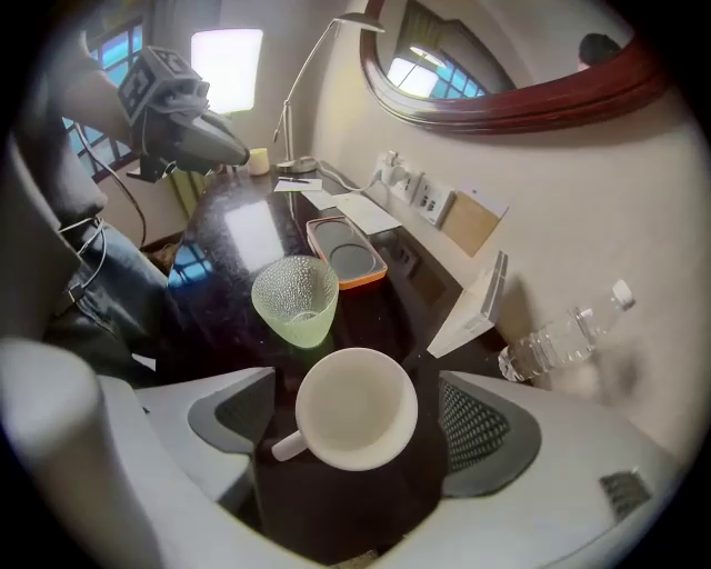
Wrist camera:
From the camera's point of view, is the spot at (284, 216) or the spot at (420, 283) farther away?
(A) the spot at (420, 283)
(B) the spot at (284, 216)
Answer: B
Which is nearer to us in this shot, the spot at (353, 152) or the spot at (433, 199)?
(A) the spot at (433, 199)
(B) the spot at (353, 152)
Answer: A
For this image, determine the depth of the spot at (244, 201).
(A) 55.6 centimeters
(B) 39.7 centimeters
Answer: B
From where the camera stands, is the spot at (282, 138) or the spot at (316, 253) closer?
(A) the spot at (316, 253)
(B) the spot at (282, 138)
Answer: A
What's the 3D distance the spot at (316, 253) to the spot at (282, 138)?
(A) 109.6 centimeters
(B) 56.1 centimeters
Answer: A
